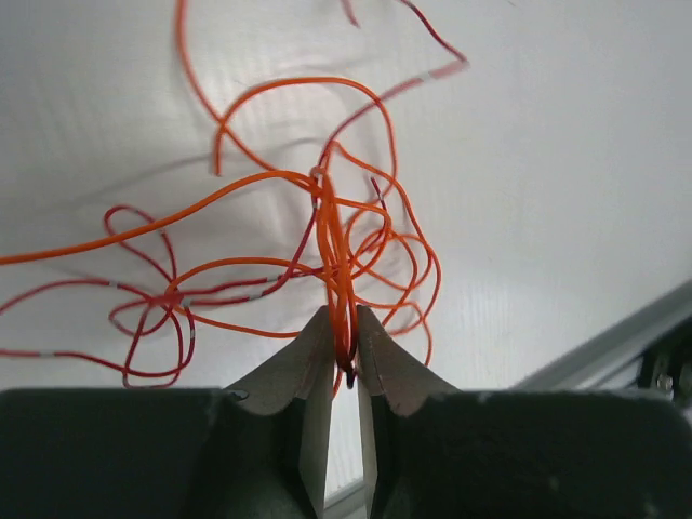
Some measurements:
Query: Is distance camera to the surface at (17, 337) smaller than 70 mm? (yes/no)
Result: no
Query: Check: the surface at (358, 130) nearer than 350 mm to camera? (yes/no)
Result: yes
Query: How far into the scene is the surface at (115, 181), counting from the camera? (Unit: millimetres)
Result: Maybe 133 mm.
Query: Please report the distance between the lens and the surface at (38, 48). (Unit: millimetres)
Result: The depth is 114 mm.
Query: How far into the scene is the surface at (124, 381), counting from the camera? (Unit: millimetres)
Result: 155 mm, roughly.
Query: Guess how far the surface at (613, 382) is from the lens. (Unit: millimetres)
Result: Around 363 mm.
